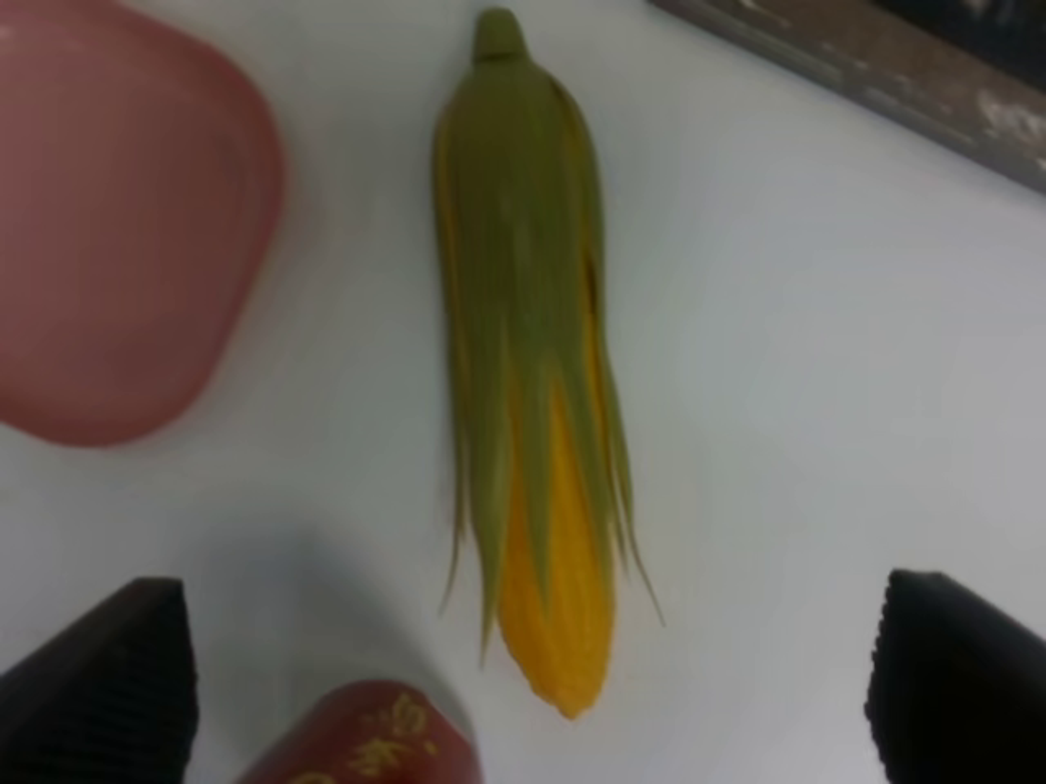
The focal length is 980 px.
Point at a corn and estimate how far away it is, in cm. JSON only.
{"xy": [527, 427], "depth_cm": 26.9}
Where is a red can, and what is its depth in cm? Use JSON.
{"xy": [368, 743], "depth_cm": 26.9}
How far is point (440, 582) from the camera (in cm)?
30.6
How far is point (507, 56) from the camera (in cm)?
29.3
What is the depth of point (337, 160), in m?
0.31
